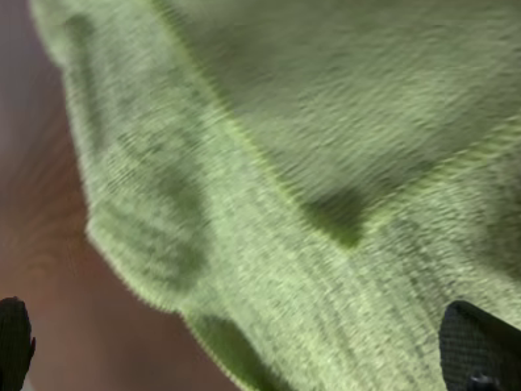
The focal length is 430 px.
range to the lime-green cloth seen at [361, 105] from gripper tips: 2.6 inches
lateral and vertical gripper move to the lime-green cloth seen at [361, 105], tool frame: 1.3 inches right and 1.6 inches up
